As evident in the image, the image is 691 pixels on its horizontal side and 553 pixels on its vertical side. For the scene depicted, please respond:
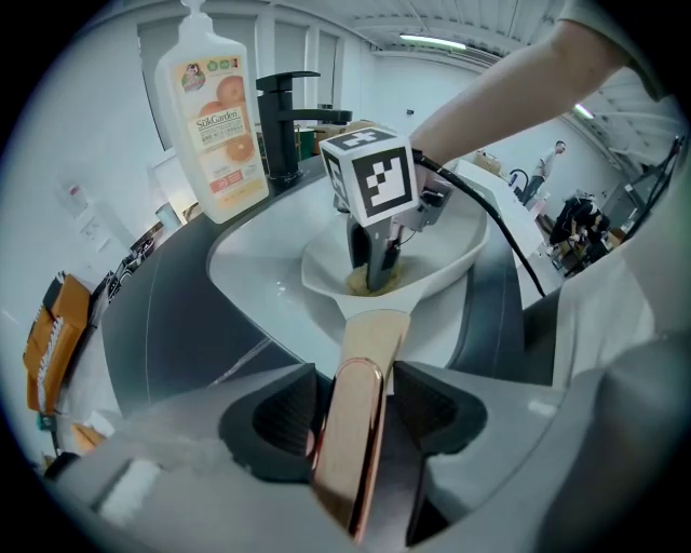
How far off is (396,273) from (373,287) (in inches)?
1.75

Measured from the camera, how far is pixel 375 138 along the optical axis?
0.332 feet

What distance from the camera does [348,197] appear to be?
0.128m

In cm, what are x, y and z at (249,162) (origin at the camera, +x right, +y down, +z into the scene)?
(-13.0, -15.6, 16.5)

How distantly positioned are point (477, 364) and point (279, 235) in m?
0.317

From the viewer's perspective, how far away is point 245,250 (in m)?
0.213

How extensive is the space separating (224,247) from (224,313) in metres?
0.109

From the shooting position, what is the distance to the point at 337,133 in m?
2.161

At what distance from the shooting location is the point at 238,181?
16.8 centimetres

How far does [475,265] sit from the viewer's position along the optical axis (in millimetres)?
193

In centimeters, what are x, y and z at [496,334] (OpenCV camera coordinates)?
(15.5, 5.6, 13.3)

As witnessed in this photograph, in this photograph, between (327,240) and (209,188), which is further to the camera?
(327,240)

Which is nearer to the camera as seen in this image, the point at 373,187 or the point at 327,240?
the point at 373,187

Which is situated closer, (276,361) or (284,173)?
(276,361)

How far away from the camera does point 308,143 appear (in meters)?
2.098

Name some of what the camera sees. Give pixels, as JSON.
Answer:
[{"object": "soap bottle", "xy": [211, 109]}]

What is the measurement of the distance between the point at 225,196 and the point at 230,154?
5.2 cm

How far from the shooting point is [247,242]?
0.701 feet
